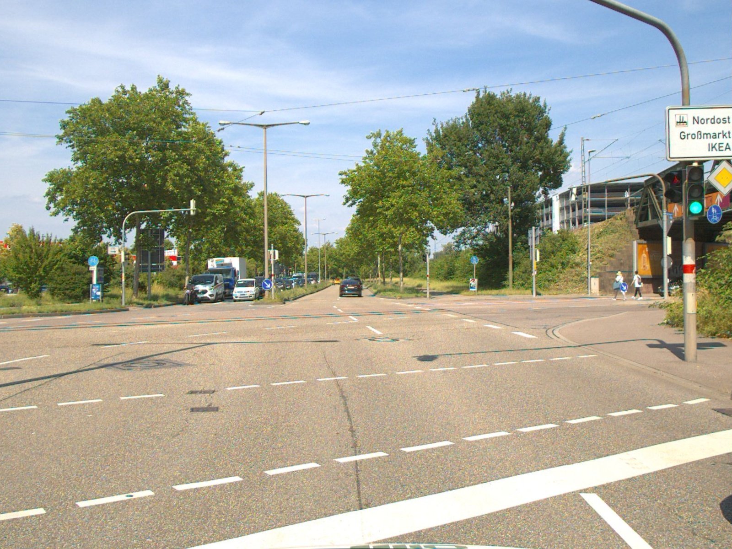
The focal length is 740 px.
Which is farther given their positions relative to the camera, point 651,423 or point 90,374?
point 90,374

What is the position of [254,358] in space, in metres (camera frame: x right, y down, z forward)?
(-1.96, 1.42, 12.99)

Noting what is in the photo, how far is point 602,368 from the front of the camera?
465 inches

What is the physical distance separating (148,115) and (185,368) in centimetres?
3713

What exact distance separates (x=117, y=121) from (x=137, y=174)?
18.9ft

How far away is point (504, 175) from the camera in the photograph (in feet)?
210

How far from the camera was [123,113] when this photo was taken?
44.5 m

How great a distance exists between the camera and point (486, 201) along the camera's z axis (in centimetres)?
6389

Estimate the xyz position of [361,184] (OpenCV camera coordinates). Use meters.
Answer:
(-0.37, -6.87, 58.80)

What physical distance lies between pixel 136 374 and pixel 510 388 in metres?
5.41

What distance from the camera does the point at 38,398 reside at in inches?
353

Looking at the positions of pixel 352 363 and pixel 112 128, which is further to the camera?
pixel 112 128

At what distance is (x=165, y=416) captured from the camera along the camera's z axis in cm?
787

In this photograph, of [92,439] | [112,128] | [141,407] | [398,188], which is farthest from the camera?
[398,188]

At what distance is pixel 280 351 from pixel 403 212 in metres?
42.3

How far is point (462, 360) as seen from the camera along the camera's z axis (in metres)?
12.8

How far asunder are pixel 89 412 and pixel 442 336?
10662 mm

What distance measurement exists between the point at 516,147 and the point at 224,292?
2755 centimetres

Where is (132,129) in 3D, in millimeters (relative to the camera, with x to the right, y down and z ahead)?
(-14845, -8773, 46965)

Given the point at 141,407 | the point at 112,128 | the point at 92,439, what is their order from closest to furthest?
the point at 92,439, the point at 141,407, the point at 112,128

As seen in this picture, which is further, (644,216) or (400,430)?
(644,216)

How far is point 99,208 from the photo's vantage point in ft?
146

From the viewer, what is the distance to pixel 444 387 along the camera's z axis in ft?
32.2
